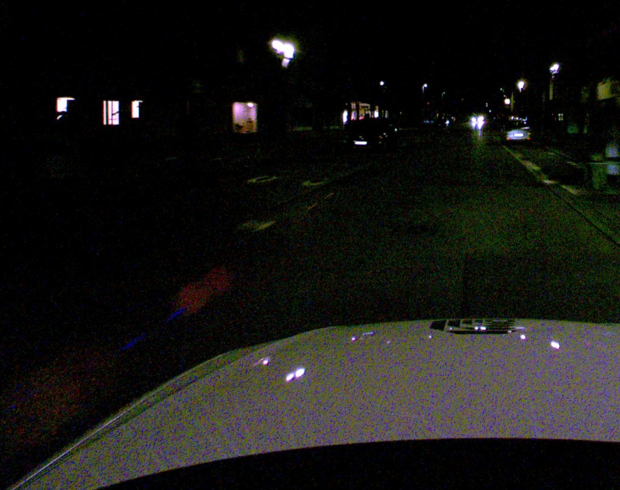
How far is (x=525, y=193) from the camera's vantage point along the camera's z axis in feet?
34.6

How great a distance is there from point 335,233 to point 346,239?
412mm

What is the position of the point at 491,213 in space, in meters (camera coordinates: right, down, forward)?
(2.94, -0.41, 8.53)

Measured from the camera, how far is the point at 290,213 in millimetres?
9774

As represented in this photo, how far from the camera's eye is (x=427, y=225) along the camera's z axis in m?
7.93

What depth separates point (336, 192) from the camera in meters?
12.2

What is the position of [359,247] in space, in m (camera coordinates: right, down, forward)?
(0.58, 0.05, 6.77)

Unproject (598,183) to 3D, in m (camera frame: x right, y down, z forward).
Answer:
(6.07, -1.10, 10.29)

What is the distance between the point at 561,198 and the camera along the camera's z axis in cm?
956

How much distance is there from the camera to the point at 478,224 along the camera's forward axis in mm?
7579

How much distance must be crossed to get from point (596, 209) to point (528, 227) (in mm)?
1849

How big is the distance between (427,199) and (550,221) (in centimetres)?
329

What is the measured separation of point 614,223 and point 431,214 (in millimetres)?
2983

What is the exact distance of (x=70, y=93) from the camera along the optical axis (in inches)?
968

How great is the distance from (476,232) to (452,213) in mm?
1512

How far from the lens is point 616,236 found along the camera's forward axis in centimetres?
621

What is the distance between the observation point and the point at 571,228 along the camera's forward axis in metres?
6.97
